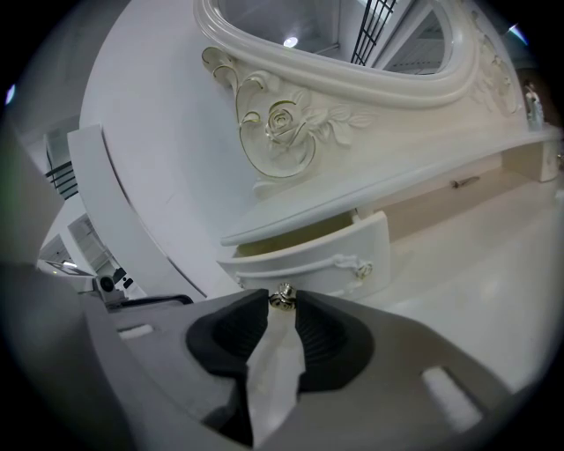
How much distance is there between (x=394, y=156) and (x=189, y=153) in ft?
1.482

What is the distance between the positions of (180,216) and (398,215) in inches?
24.35

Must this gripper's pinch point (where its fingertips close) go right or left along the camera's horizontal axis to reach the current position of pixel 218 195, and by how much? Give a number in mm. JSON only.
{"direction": "left", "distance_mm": 165}

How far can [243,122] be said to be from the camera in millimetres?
184

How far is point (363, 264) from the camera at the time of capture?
0.319ft

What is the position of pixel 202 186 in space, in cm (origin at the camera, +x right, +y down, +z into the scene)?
(-22.3, -10.9, 33.0)

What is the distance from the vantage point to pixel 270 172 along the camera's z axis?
0.221 metres

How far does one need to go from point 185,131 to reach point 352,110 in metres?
0.379

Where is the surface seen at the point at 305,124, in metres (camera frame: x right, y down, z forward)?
(0.033, -0.143, 0.161)

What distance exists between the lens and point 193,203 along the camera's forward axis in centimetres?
37.5

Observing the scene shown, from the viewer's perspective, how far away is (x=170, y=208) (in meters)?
0.424

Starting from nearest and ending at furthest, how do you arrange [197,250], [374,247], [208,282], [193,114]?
[374,247], [193,114], [197,250], [208,282]

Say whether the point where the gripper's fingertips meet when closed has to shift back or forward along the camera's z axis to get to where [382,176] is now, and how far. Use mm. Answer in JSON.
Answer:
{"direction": "back", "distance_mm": 23}

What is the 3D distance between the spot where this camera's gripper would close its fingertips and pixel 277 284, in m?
0.016

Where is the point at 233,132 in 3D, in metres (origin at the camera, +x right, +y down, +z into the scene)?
(-0.102, -0.195, 0.237)

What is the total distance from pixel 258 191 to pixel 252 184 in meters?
0.048

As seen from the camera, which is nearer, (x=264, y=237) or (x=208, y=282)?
(x=264, y=237)

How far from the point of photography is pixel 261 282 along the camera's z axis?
128 mm

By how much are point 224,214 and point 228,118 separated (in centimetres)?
24.3

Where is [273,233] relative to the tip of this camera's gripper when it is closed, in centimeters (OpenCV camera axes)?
(-0.1, -4.5, 1.2)

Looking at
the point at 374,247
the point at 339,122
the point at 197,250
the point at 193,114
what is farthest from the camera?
the point at 197,250

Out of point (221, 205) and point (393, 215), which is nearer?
point (393, 215)

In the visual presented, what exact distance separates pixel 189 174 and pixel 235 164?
16.6 cm

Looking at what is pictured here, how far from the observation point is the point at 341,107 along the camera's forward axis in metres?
0.145

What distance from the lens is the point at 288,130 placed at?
164mm

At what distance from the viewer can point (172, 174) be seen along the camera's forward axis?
1.114 ft
